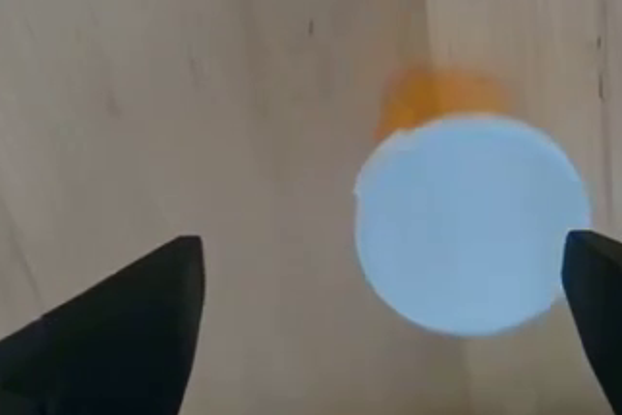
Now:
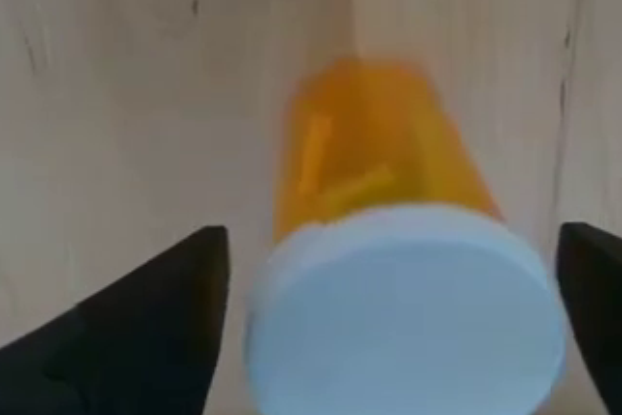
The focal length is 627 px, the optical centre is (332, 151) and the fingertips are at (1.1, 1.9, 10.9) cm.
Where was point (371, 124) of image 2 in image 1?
[441, 110]
